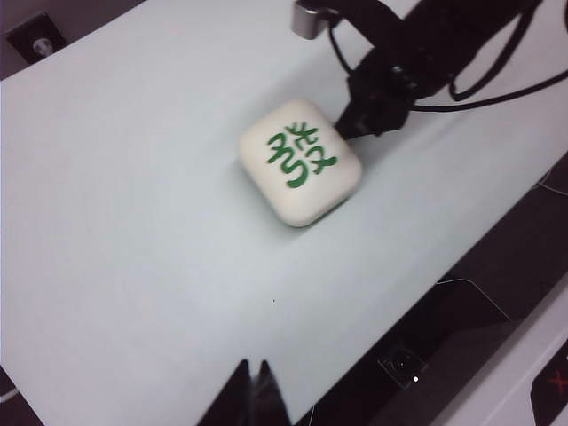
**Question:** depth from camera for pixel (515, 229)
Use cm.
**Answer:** 109.7

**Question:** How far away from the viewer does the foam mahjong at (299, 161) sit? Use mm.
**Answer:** 373

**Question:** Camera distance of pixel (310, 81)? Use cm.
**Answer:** 45.6

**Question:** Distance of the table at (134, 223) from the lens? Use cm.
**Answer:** 40.3

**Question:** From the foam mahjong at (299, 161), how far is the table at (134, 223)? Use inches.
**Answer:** 6.9

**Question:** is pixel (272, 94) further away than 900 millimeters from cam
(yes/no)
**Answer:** no

